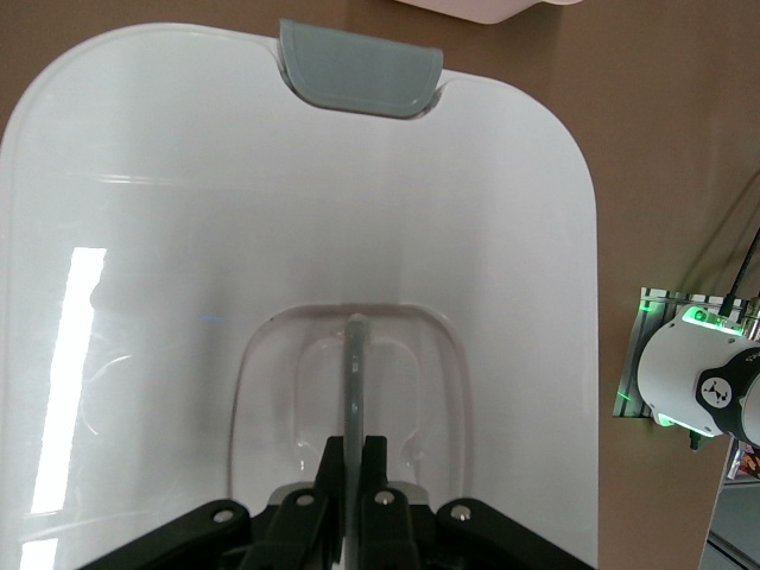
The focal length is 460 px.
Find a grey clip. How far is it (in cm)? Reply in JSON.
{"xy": [339, 70], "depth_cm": 18.5}
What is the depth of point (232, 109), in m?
0.179
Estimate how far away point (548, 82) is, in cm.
54.3
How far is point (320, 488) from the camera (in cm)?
12.4
